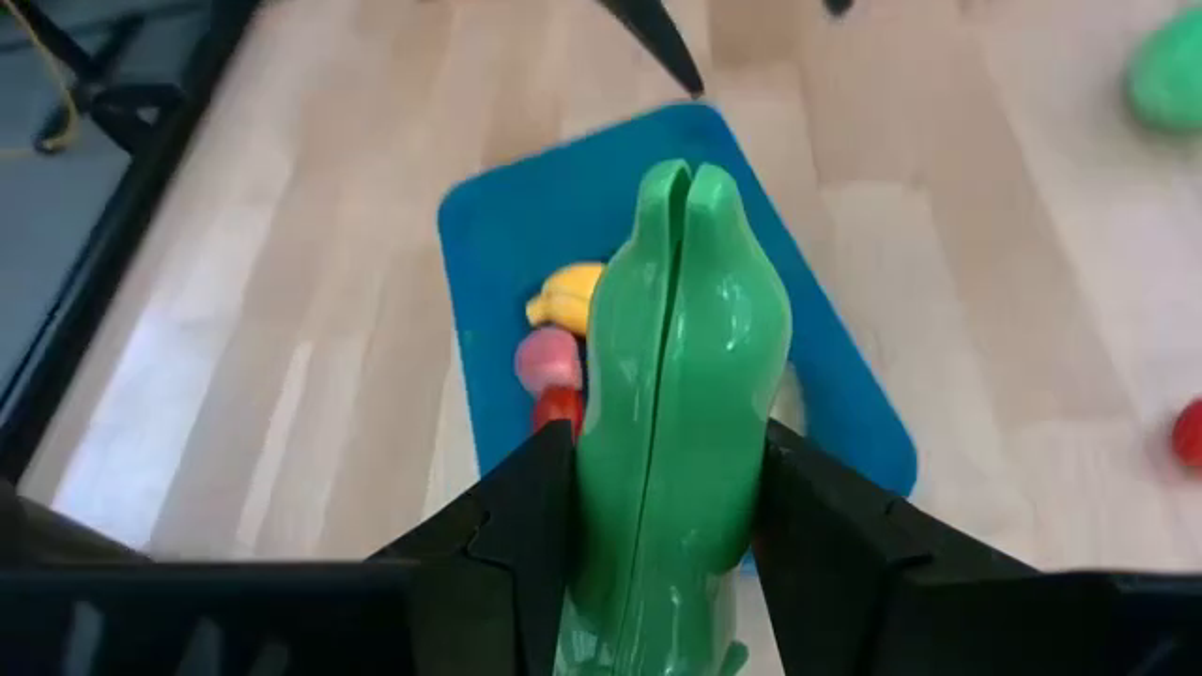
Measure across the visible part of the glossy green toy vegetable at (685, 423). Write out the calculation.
Physical size ≈ 2.4 cm
Opposite edges: (586, 414), (764, 431)
Size in the image = sqrt((764 - 586)^2 + (431 - 414)^2) = 179 px
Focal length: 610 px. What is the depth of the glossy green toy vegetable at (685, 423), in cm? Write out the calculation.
Depth = focal length * physical size / size in the image = 610 * 2.4 / 179 = 8.2 cm
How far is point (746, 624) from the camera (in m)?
0.213
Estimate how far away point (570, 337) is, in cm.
26.3
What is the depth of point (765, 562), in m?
0.090
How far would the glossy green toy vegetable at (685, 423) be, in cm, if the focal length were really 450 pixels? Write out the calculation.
Depth = focal length * physical size / size in the image = 450 * 2.4 / 179 = 6.0 cm
